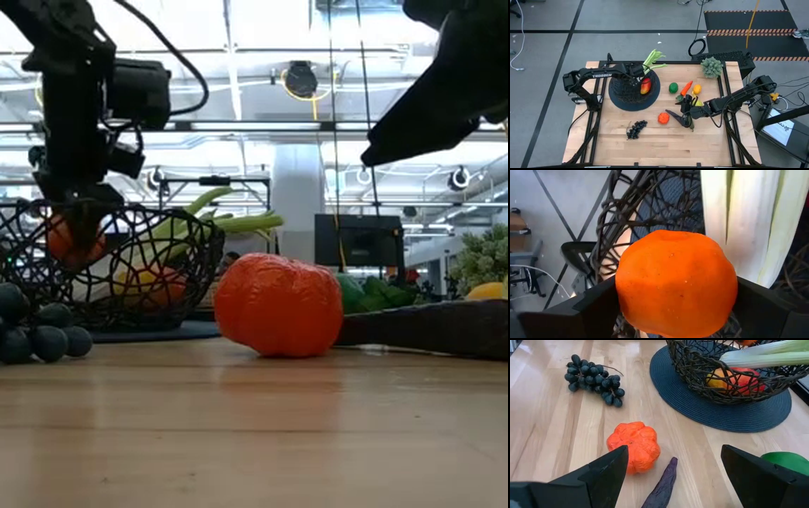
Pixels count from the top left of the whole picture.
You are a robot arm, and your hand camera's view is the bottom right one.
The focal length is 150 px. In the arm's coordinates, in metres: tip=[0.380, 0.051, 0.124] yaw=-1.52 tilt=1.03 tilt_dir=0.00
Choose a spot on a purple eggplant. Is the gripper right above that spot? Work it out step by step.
Purple eggplant: at (661, 487)
Spot straight below the gripper: (660, 491)
Gap right in the picture ≈ 0.002 m
Gap up in the picture ≈ 0.006 m
Picture right, in the arm's axes = (cos(yaw), sin(yaw)) = (cos(-1.52), sin(-1.52)) = (0.051, -0.999)
Picture up, in the arm's axes = (-sin(yaw), cos(yaw)) = (0.999, 0.051)
Move = gap right × picture right + gap up × picture up = 0.002 × (0.051, -0.999) + 0.006 × (0.999, 0.051) = (0.006, -0.002) m
Goal = tip + move = (0.380, 0.051) + (0.006, -0.002) = (0.386, 0.049) m
Distance to move = √(0.006² + (-0.002)²) = 0.006 m
Lined up (within 0.02 m)? 0.006 < 0.02, so yes
